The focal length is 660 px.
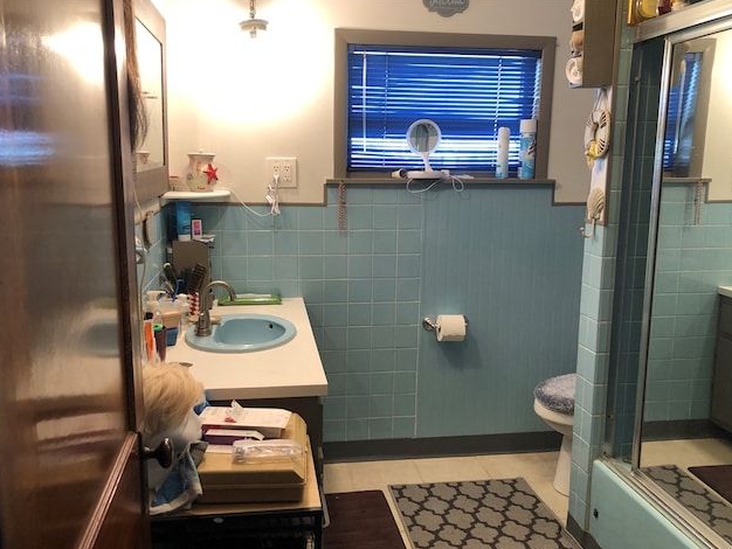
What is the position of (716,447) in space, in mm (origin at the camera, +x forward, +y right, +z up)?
(2155, 1148, -569)

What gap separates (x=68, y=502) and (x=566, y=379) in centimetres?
256

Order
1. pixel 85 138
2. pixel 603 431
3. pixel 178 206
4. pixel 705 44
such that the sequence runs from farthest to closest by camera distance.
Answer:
pixel 178 206
pixel 603 431
pixel 705 44
pixel 85 138

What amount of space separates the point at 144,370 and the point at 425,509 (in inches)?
62.8

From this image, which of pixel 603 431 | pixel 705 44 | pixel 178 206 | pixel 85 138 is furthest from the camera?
pixel 178 206

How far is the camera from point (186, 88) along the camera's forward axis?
274cm

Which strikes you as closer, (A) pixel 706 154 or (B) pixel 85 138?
(B) pixel 85 138

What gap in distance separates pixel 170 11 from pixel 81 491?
239 centimetres

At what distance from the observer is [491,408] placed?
3.19 metres

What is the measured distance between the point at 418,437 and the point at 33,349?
8.99ft

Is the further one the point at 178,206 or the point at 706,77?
the point at 178,206

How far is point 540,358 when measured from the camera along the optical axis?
3.17 meters

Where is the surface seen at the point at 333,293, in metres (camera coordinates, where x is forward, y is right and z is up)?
(2.98, -0.15, -0.09)

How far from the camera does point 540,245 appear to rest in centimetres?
306

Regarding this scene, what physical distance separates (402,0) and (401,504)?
6.93ft

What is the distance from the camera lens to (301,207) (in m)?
2.89

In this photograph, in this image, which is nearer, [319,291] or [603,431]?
[603,431]

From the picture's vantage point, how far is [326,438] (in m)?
3.09

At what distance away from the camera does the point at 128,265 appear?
0.96 metres

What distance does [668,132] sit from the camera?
80.8 inches

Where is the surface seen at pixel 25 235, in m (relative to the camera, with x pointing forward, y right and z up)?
(0.56, -0.29, 0.03)

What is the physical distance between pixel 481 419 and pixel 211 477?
6.46ft

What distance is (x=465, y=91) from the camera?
298cm
